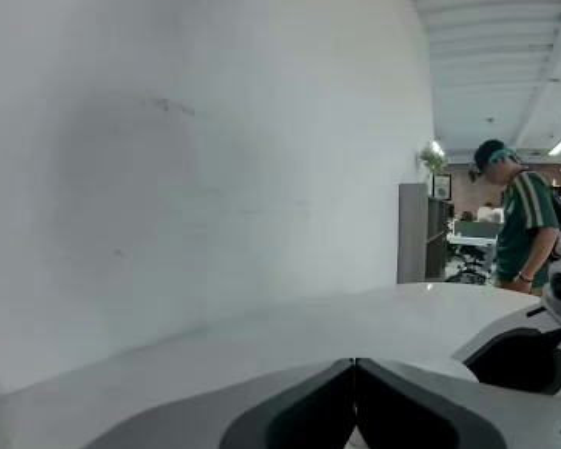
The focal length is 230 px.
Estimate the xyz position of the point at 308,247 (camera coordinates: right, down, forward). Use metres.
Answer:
(0.060, 0.051, 0.516)

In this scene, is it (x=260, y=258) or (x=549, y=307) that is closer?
(x=549, y=307)

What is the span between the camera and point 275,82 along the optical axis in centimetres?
43.3

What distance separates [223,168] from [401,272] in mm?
903

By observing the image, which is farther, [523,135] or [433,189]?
[523,135]

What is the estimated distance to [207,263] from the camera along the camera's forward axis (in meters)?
0.358

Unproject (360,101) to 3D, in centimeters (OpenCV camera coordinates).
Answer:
(22.9, -39.4, 66.5)

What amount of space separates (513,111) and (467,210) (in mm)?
1997

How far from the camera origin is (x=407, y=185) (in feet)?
2.971

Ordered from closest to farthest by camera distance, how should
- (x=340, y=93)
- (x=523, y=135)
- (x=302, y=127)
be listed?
(x=302, y=127) < (x=340, y=93) < (x=523, y=135)

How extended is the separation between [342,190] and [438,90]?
110.59 inches

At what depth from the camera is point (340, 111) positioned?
0.587m

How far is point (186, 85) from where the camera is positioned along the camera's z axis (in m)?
0.321

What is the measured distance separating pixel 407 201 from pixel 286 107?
0.708m

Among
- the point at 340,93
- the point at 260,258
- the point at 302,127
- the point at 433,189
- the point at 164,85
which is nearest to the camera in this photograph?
the point at 164,85

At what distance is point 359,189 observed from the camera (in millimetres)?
672

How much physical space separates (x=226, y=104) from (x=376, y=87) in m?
0.633

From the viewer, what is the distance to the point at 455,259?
3473 mm

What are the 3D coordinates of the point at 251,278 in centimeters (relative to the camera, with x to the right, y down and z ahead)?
(-5.3, 9.3, 41.2)

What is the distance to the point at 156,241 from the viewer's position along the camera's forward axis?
308 millimetres

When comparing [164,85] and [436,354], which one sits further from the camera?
[164,85]

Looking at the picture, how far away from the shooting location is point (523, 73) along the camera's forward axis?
139.0 cm

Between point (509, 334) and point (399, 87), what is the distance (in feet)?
3.815
